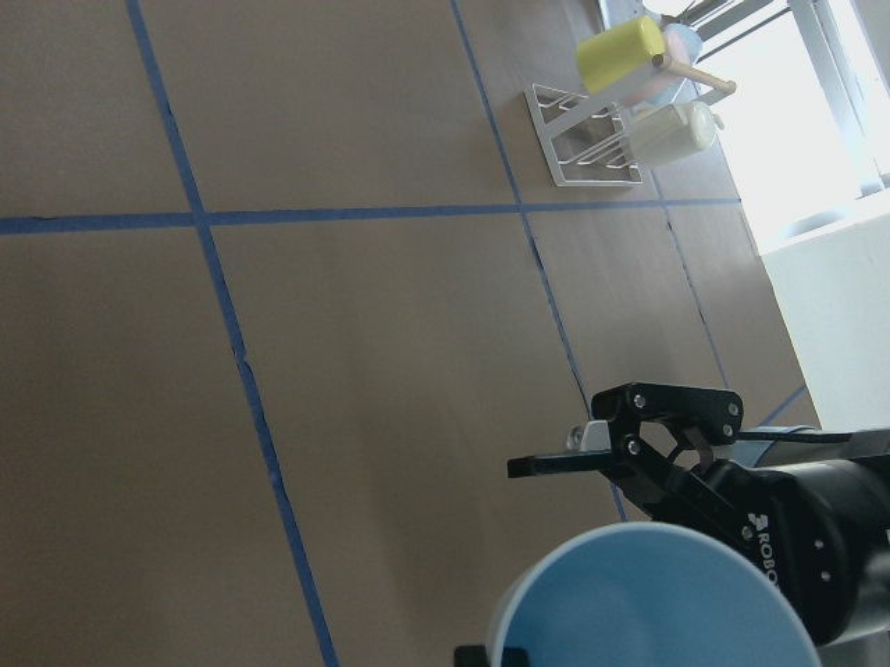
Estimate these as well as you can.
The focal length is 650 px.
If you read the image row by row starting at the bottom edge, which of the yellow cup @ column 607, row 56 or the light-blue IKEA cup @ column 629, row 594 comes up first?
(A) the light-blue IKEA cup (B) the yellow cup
(A)
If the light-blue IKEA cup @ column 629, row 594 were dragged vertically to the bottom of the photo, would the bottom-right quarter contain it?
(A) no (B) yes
(B)
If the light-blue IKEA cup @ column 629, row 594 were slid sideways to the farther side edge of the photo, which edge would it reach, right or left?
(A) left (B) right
(A)
